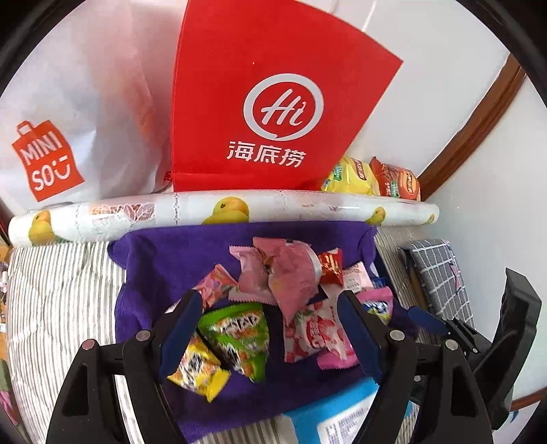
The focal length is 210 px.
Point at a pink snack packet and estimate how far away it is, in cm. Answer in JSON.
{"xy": [295, 267], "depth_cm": 20.9}
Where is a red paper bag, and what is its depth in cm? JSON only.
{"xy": [278, 84], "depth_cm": 15.9}
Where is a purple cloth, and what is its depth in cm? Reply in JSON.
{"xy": [164, 262], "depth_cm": 21.1}
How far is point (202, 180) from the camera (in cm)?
25.2
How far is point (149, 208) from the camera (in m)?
0.191
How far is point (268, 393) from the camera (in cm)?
17.1
